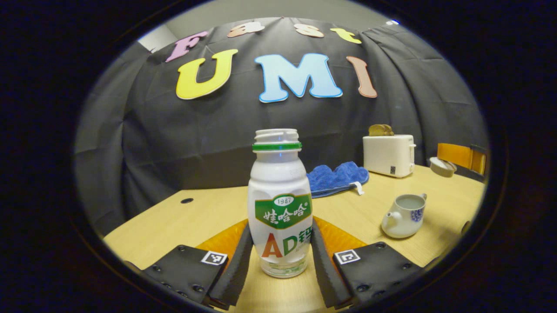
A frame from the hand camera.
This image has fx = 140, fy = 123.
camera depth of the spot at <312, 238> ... 110 mm
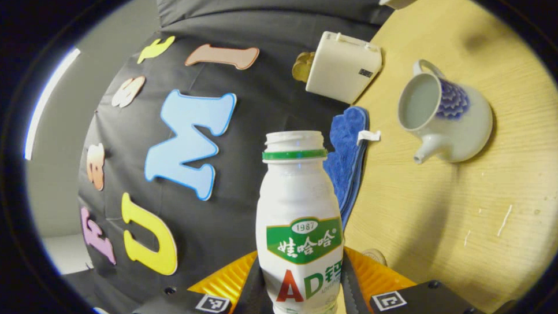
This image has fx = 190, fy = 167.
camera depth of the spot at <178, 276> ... 525 mm
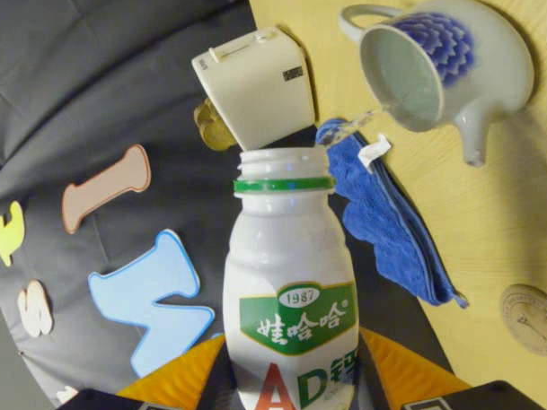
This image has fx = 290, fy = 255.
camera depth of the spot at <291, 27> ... 375 mm
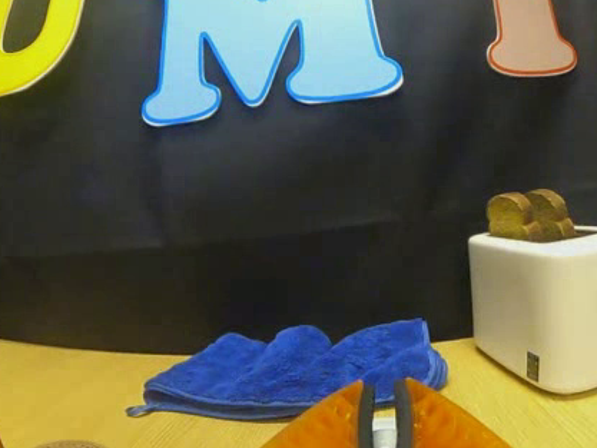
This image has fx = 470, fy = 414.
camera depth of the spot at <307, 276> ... 624 mm
